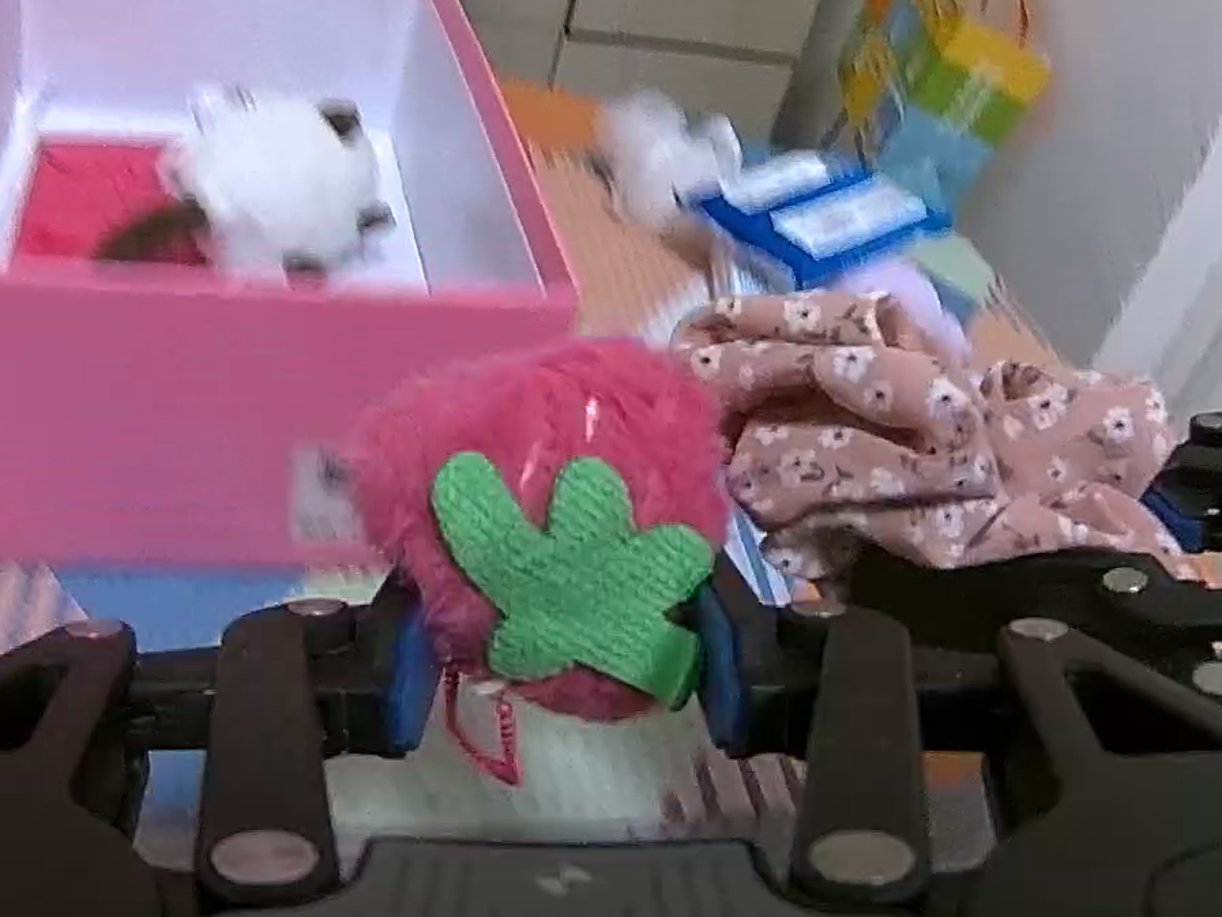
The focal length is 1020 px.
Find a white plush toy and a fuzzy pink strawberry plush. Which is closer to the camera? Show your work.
White plush toy: at (288, 195), depth ≈ 37.3 cm
Fuzzy pink strawberry plush: at (546, 481), depth ≈ 12.6 cm
Comparison: 12.6 < 37.3
Closer: fuzzy pink strawberry plush
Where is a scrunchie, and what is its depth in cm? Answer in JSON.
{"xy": [928, 440], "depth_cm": 15.2}
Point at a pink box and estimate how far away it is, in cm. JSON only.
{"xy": [111, 372], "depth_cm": 23.5}
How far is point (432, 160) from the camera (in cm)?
42.8
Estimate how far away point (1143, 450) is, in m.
0.16
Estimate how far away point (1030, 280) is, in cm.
92.8
